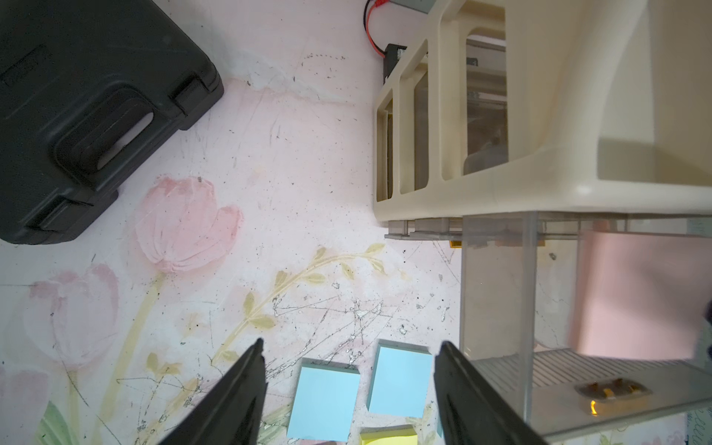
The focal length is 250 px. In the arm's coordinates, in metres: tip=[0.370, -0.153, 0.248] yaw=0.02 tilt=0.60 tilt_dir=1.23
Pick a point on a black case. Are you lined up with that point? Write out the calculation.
Black case: at (100, 62)
Going straight down, the gripper lands at: (309, 276)
Error right in the picture ≈ -0.193 m
Error up in the picture ≈ 0.195 m
Picture right, in the arm's axes = (cos(yaw), sin(yaw)) = (cos(0.02), sin(0.02)) = (1.000, 0.020)
Picture up, in the arm's axes = (-sin(yaw), cos(yaw)) = (-0.020, 1.000)
Move = error right × picture right + error up × picture up = -0.193 × (1.000, 0.020) + 0.195 × (-0.020, 1.000) = (-0.197, 0.191) m
New position = tip + move = (0.370, -0.153) + (-0.197, 0.191) = (0.173, 0.038) m
Length of the move = √((-0.197)² + 0.191²) = 0.274 m
Lined up (within 0.02 m)? 0.274 ≥ 0.02, so no
